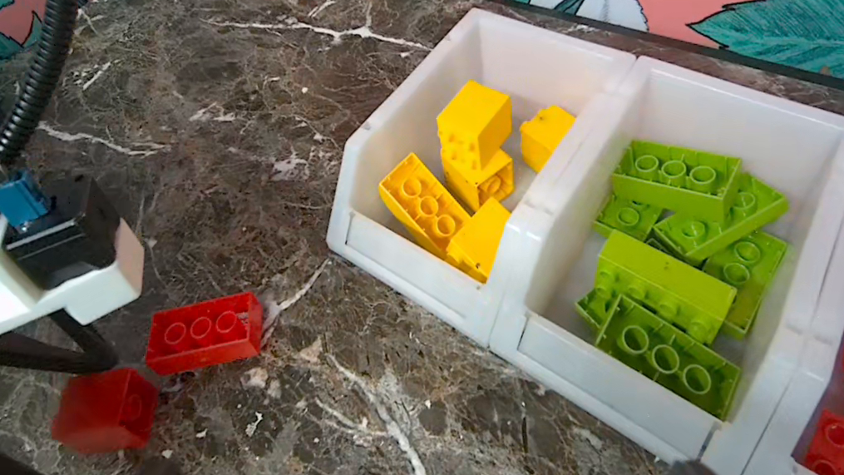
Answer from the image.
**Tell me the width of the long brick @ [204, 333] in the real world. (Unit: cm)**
3.8

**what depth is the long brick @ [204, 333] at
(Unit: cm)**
33.5

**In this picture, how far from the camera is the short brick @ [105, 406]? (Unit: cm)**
30.8

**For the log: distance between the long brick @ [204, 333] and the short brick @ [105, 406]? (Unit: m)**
0.060

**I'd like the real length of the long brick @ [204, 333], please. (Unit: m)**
0.072

